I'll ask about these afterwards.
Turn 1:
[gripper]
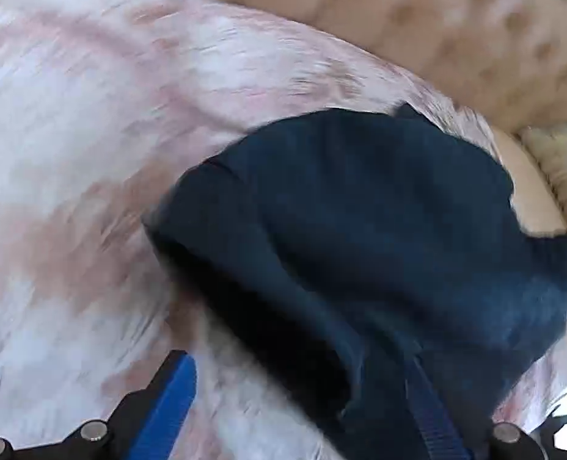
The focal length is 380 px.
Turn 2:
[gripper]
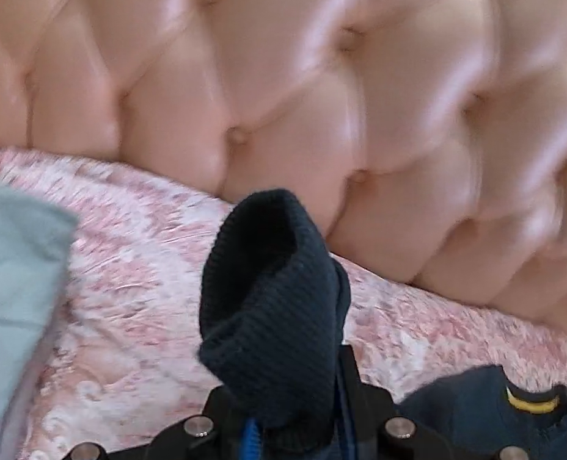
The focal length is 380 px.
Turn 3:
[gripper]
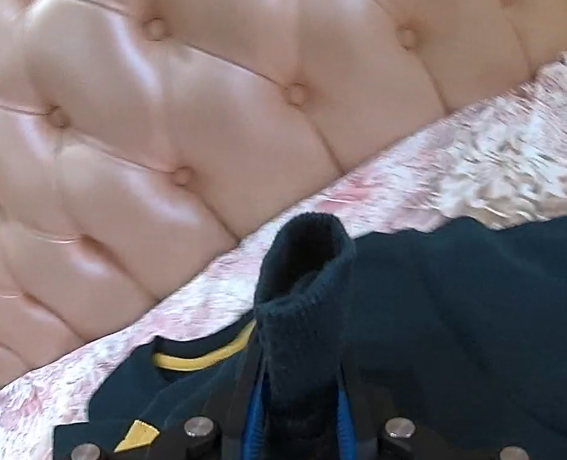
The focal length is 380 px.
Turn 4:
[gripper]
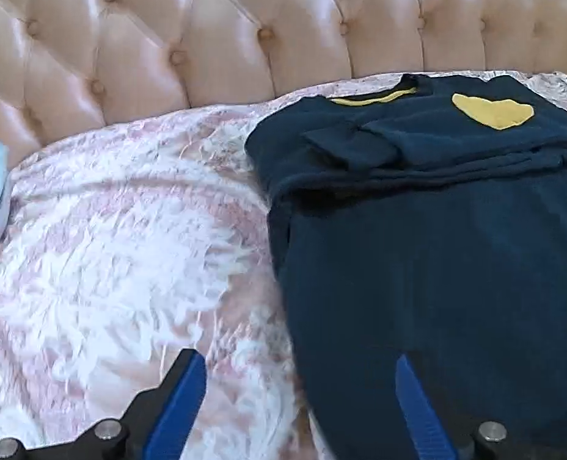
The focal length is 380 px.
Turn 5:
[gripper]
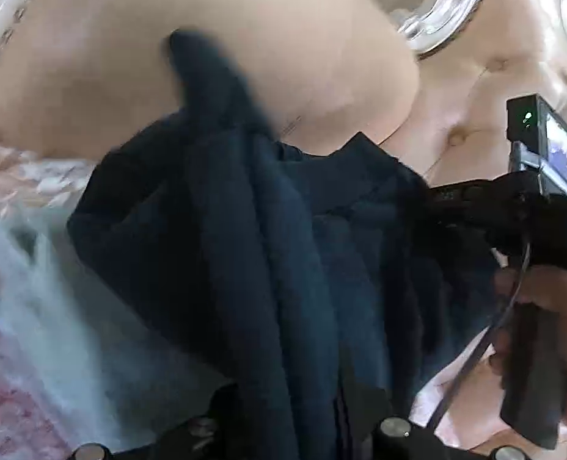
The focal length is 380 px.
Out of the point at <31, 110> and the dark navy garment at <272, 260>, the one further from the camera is the point at <31, 110>.
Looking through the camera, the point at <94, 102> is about 23.0 cm away.
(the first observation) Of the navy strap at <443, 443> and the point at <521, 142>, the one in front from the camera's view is the navy strap at <443, 443>.
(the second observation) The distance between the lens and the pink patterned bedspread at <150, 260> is 32.3 cm.
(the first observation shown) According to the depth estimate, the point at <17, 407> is 14.4 cm from the camera.
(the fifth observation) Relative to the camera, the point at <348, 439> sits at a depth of 7.4 cm.
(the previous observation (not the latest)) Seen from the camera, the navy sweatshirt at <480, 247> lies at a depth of 22.9 cm.
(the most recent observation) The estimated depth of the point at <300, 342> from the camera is 8.7 cm.
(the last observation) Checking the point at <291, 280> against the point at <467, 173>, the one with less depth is the point at <291, 280>.
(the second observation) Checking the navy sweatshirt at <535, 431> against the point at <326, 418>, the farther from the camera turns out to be the navy sweatshirt at <535, 431>.
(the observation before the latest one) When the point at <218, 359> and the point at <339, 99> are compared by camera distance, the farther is the point at <339, 99>.
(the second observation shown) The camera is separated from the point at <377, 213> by 41.5 cm.
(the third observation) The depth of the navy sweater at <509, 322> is 13.6 cm.
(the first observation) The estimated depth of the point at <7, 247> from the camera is 17.2 cm.
